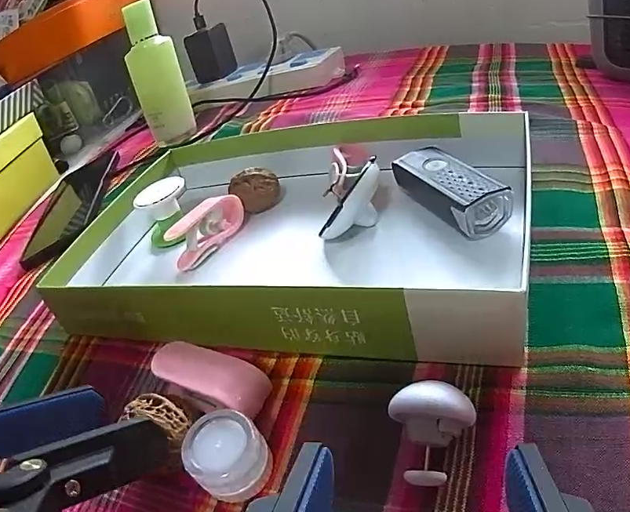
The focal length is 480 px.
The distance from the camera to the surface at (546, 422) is 13.2 centimetres.
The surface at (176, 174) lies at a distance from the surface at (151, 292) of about 16.8 centimetres.
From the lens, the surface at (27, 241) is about 37.7 centimetres away.
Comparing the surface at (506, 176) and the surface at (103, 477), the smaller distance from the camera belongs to the surface at (103, 477).
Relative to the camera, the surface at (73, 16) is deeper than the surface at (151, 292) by 34.0 centimetres.
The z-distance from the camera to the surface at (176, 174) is 34.1 centimetres.
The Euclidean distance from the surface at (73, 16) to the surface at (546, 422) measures 68.7 centimetres.
